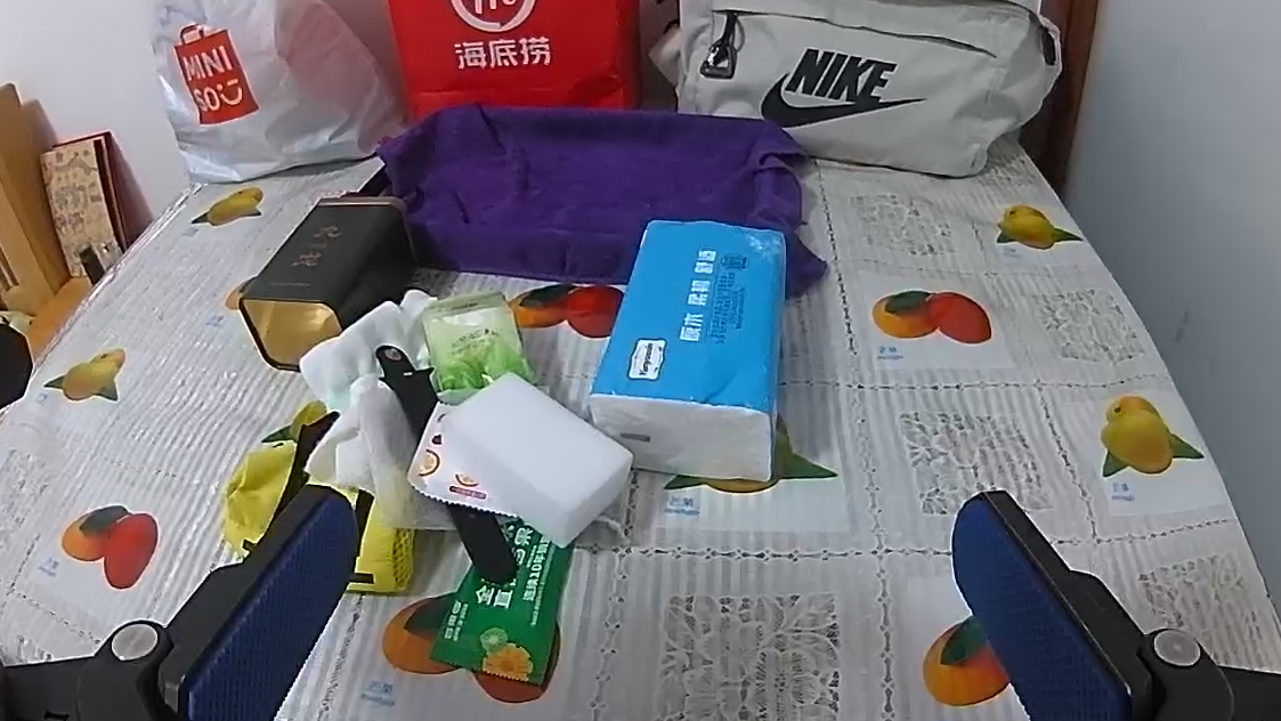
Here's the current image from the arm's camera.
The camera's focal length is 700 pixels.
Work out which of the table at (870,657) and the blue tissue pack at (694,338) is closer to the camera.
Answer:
table
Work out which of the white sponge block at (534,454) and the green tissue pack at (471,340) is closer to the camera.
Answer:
white sponge block
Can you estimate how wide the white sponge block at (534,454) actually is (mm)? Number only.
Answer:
60
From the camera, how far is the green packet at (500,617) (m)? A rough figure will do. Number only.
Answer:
0.29
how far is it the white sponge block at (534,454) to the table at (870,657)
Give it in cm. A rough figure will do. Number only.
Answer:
18
